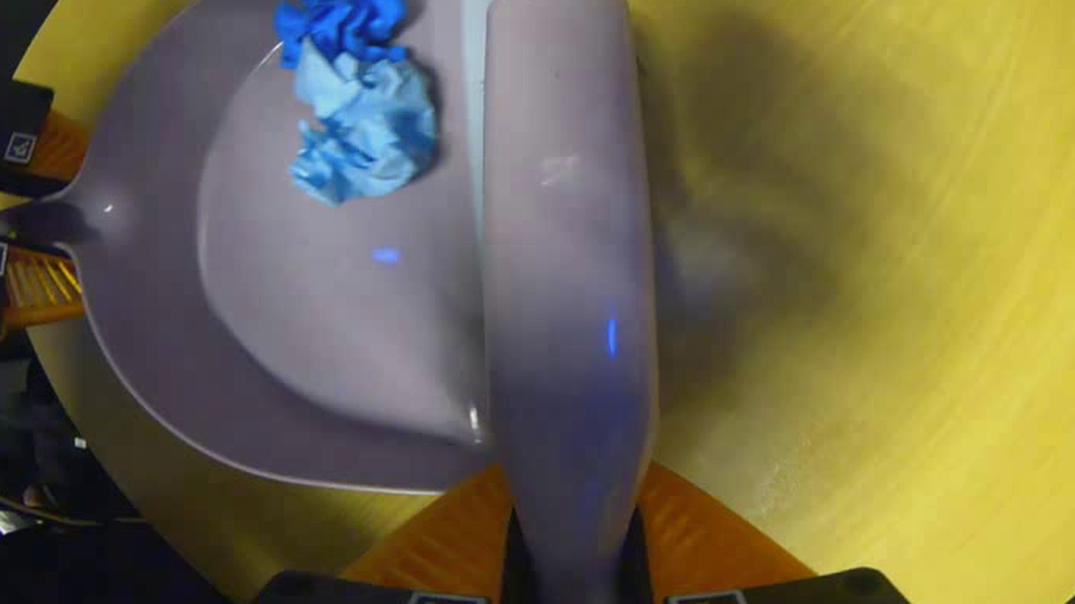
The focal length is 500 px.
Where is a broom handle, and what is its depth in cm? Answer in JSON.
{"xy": [567, 320], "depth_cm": 10.3}
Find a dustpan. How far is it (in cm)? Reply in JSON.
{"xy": [262, 289], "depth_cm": 19.0}
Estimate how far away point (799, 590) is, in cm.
6.4
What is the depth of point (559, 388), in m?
0.10
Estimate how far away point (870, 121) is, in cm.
16.2
